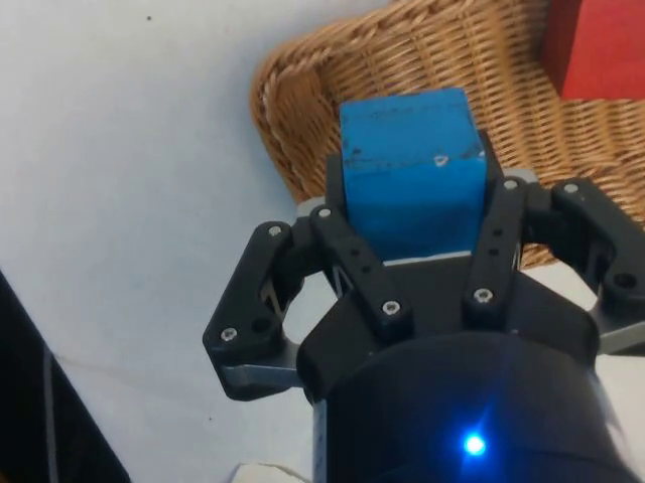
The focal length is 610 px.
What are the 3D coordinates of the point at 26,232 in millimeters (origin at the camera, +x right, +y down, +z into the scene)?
(-223, -15, 462)

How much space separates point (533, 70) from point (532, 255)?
0.110 meters

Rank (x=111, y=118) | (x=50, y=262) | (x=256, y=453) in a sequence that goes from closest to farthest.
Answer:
(x=111, y=118) → (x=50, y=262) → (x=256, y=453)

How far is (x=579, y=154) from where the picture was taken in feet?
1.271

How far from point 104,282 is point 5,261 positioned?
0.246 ft

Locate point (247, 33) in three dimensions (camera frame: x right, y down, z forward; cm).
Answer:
(-4.4, -12.5, 35.3)

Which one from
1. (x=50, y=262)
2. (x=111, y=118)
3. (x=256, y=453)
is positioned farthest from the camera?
(x=256, y=453)

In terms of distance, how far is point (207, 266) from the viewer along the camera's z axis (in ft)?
1.574

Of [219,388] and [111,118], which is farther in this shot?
[219,388]

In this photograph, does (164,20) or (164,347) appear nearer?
(164,20)

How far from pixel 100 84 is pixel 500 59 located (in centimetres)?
23.7

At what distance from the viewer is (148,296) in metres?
0.505

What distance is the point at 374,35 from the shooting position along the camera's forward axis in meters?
0.287

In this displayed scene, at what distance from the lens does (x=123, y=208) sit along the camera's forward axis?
0.443 meters

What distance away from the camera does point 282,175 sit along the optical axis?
0.339 metres

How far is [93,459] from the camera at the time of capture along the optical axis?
68.4 centimetres

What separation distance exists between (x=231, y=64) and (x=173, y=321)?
0.245m

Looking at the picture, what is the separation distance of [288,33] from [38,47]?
148 mm

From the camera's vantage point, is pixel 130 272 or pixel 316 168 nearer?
pixel 316 168

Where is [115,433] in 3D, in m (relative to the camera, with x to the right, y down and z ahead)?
(-0.219, 0.190, 0.648)

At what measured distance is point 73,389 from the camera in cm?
60.2

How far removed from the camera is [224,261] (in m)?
0.475

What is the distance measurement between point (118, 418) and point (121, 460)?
0.086 meters
